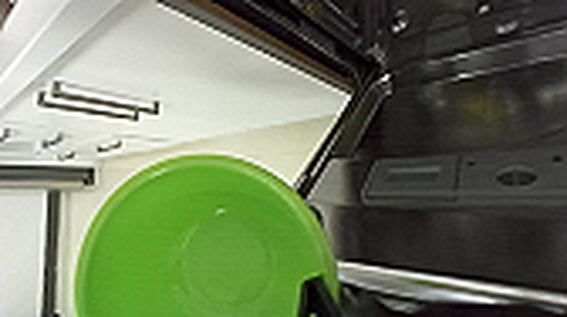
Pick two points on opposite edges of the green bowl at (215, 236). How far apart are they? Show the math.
Actual size ≈ 12.9 cm
Edges: (86, 236), (325, 236)
Size in the image = 325 - 86 = 239 px
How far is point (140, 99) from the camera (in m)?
0.833
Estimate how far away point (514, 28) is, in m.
0.592
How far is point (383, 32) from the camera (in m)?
0.736
